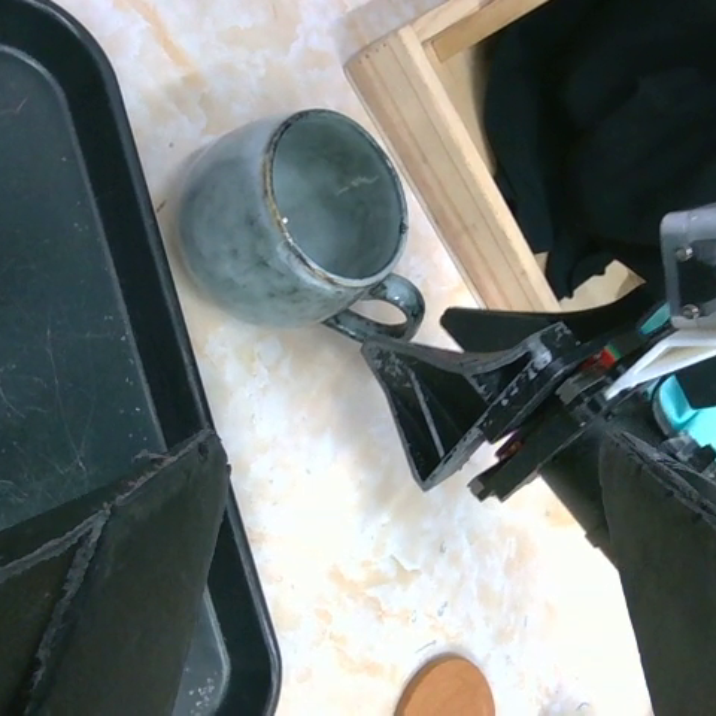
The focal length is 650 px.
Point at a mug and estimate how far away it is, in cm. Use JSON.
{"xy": [252, 208], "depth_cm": 25.7}
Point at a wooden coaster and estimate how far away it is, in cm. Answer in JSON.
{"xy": [445, 679], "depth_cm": 39.9}
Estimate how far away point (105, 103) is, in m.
0.278
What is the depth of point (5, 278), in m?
0.259
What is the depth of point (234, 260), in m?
0.270
